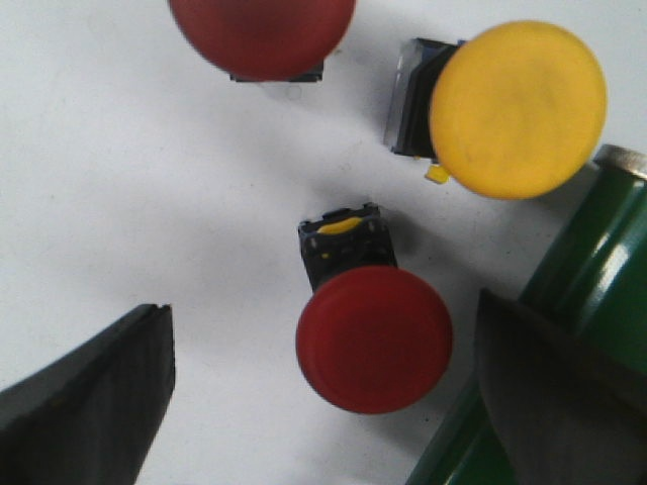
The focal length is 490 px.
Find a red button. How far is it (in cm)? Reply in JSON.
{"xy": [374, 332], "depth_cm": 11.9}
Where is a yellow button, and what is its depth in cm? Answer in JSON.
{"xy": [518, 113], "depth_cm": 10.8}
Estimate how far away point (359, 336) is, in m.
0.119
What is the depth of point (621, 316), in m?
0.127
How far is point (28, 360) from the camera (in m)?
0.198
